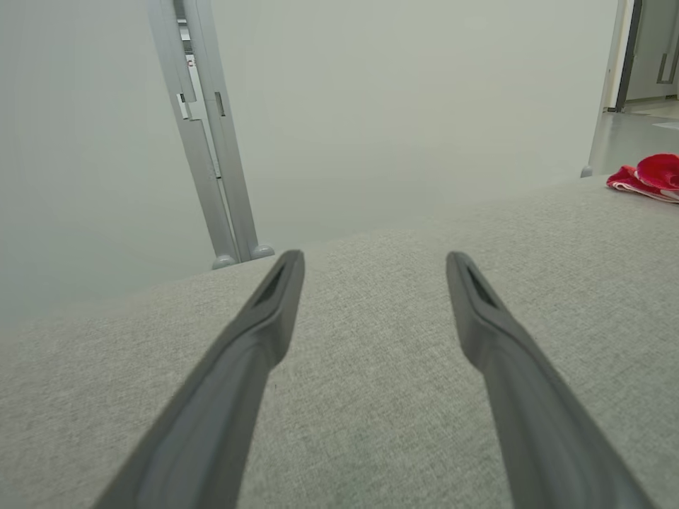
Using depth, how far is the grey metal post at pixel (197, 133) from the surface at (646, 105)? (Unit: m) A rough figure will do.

It comes to 4.93 m.

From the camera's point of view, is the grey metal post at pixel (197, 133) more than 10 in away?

Yes

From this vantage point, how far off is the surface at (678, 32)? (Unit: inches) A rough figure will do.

About 122 in from the camera.

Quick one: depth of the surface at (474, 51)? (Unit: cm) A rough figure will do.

66 cm or so.

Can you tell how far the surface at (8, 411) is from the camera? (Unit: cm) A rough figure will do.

Approximately 18 cm.

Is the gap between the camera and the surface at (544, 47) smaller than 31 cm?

No

